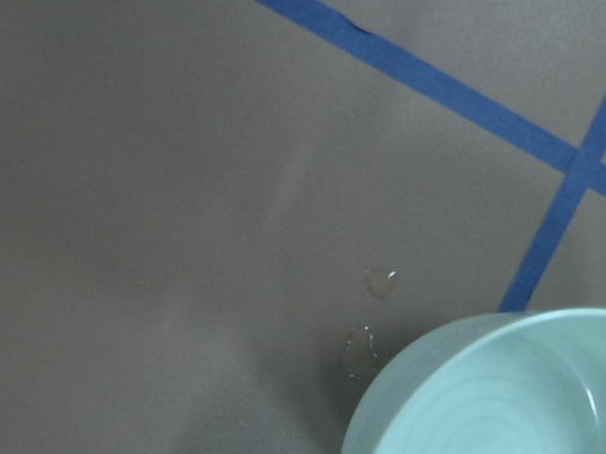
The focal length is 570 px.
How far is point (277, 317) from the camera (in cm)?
19.3
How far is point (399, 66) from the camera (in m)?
0.19
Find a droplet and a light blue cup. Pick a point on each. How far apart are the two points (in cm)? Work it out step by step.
Droplet: at (360, 359), depth ≈ 19.9 cm
Light blue cup: at (553, 410), depth ≈ 20.1 cm
Difference in the image plane ≈ 7.1 cm
Depth difference = 20.1 − 19.9 = 0.2 cm
Distance = √(difference in the image plane² + depth difference²) = √(7.1² + 0.2²) = 7.1 cm
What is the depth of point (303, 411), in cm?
19.8
